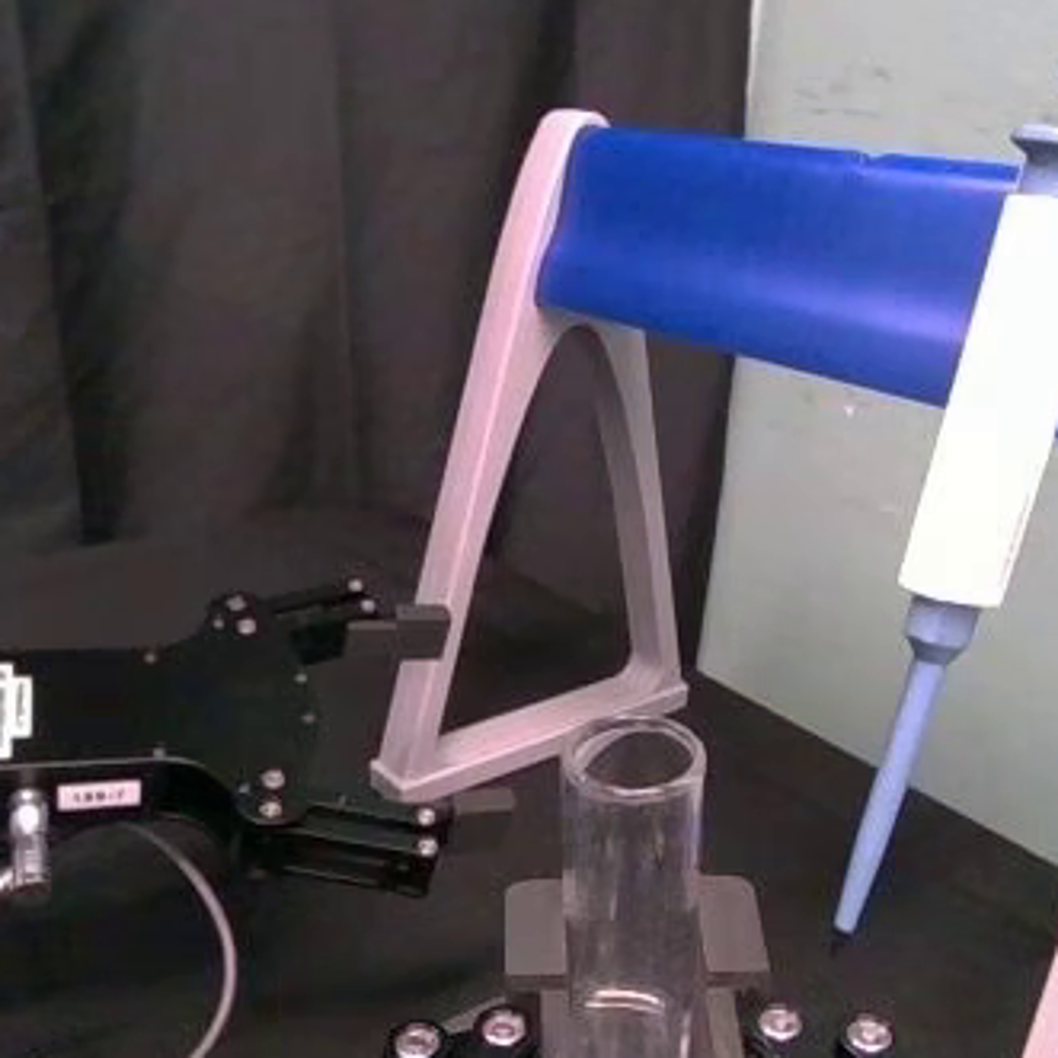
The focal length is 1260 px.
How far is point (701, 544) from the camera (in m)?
1.06
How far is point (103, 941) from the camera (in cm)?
43.2
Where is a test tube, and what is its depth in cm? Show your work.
Pixel: (618, 976)
Endpoints: (567, 947), (698, 947)
Span in the image = 698 - 567 = 131 px
Real span: about 1.5 cm
Depth = focal length * real span / span in the image = 1260 * 1.5 / 131 = 14.4 cm
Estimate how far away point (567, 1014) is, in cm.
14.1
